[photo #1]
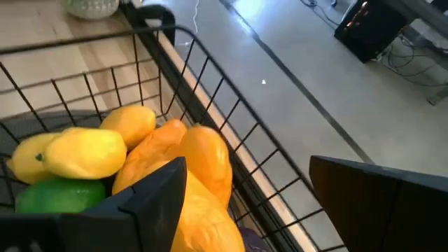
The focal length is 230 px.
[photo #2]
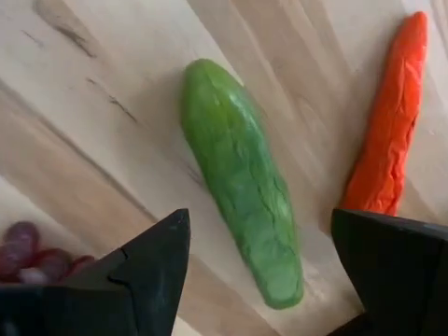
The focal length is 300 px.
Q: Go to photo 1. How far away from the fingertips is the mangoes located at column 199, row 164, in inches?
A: 4.4 inches
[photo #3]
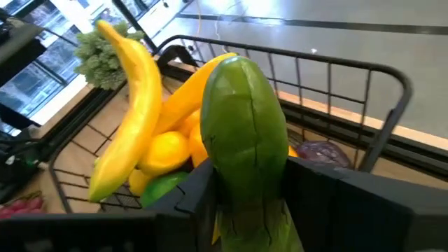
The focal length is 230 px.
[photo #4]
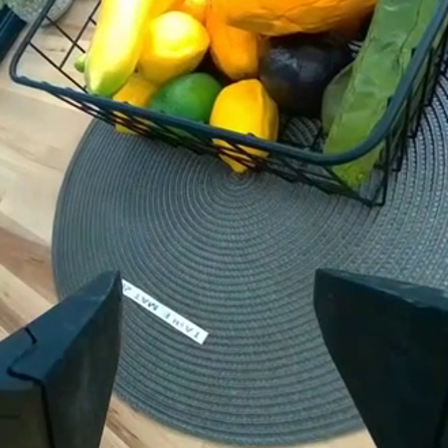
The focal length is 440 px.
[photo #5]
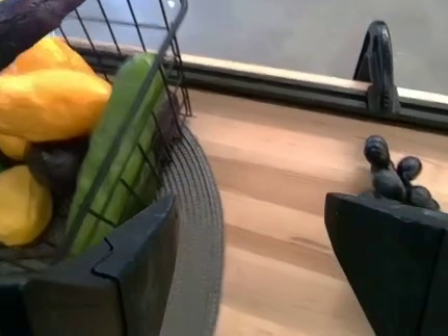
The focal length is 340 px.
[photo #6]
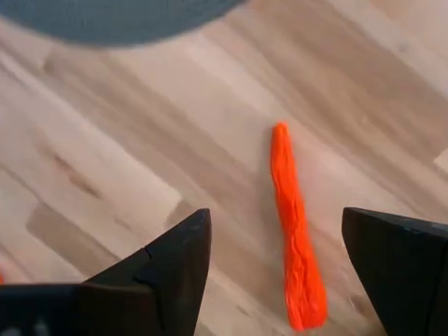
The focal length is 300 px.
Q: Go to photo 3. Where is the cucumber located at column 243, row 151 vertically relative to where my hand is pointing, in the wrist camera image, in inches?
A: 0.7 inches up
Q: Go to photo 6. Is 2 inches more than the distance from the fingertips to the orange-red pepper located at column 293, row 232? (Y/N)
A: N
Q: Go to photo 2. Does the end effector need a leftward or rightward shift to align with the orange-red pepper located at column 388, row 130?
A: Right
